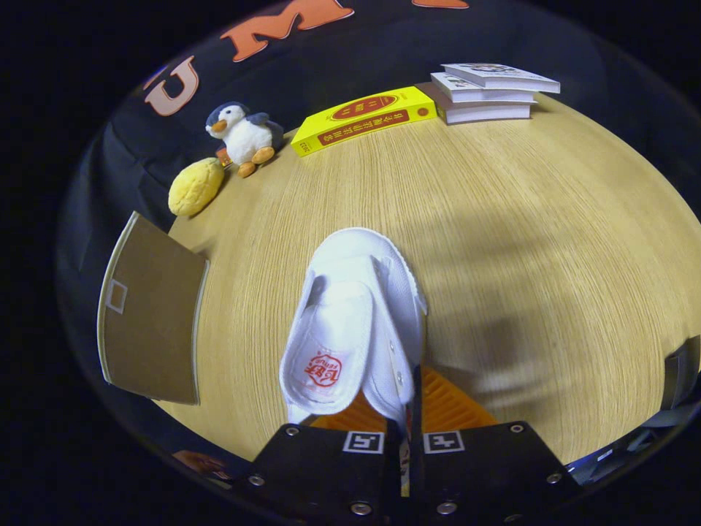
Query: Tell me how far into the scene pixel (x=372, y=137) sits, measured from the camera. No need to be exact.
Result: 35 centimetres
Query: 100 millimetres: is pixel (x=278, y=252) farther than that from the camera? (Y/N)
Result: Y
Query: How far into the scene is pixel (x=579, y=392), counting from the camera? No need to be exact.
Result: 9 centimetres
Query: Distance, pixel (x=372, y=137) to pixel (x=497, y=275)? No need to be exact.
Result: 33 centimetres
